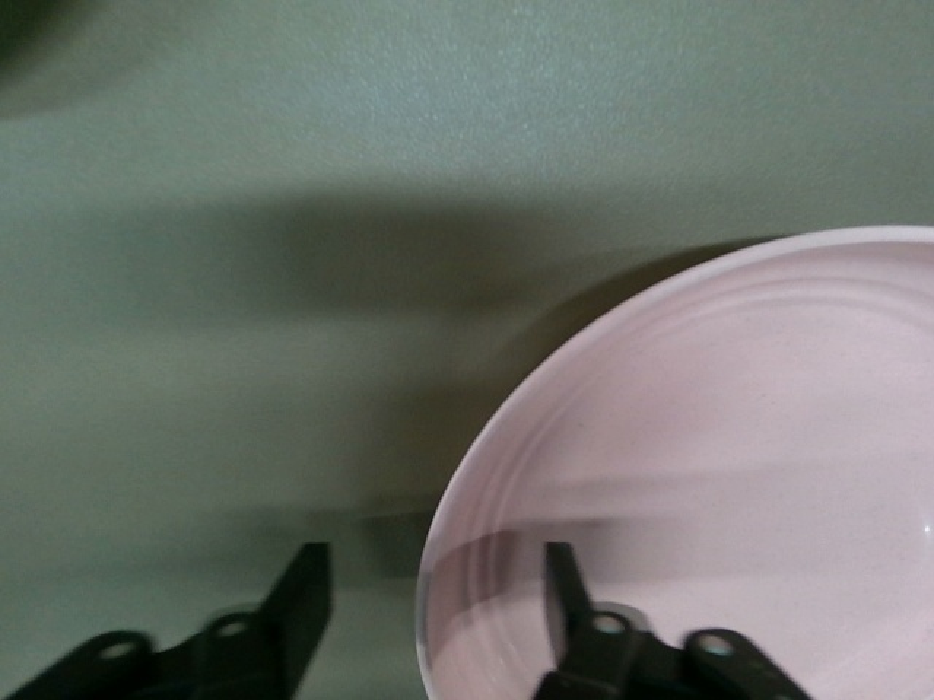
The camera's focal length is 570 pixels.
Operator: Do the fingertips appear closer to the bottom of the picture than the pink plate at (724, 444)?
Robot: yes
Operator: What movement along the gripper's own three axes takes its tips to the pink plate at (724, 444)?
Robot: 8.0 centimeters right; 3.9 centimeters up; 0.5 centimeters back
